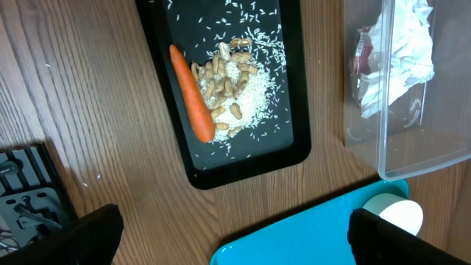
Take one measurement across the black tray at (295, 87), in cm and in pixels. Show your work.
True size ≈ 20.3 cm
Edge pixels: (163, 95), (306, 82)
Size in pixels = √((306 − 163)² + (95 − 82)²) = 144 px
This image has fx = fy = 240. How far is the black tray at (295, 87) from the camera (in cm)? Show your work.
Distance = focal length × true size / size in pixels = 240 × 20.3 / 144 = 33.8 cm
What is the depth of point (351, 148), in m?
0.413
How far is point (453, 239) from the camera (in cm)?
56.8
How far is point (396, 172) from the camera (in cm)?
33.8
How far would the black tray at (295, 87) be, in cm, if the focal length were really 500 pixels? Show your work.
Distance = focal length × true size / size in pixels = 500 × 20.3 / 144 = 70.5 cm
